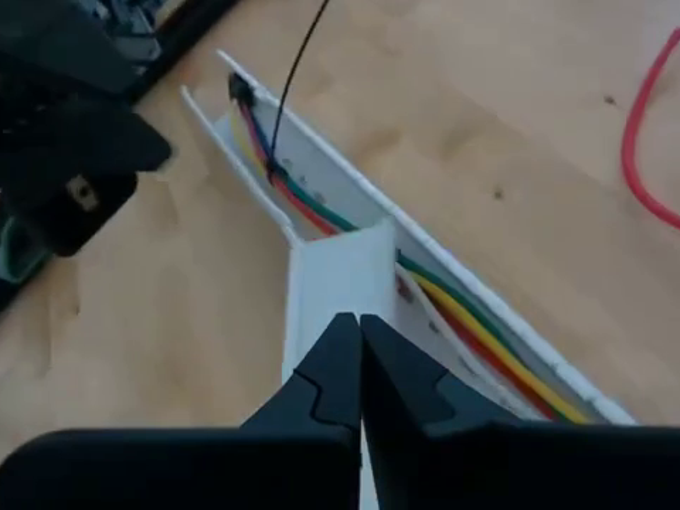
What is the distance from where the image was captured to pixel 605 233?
21.9cm

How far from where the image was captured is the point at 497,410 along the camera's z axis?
6.4 centimetres

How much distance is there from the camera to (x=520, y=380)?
19.9 cm

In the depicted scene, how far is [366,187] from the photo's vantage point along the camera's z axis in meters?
0.294

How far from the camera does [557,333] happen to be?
0.209 metres

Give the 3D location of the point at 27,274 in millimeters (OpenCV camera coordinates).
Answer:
(-332, 20, 465)

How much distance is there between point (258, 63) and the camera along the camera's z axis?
44.1cm

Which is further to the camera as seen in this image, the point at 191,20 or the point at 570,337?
the point at 191,20

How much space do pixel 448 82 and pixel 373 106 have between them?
55 mm

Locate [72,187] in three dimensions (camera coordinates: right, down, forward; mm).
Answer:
(-122, -31, 202)

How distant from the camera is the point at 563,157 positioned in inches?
9.73

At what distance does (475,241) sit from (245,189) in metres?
0.192

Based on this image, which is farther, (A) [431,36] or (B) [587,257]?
(A) [431,36]

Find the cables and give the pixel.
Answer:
(473, 325)

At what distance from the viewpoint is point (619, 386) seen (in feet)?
0.619

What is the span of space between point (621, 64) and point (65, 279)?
1.578 feet

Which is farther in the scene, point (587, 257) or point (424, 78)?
point (424, 78)

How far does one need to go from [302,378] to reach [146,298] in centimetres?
33.1
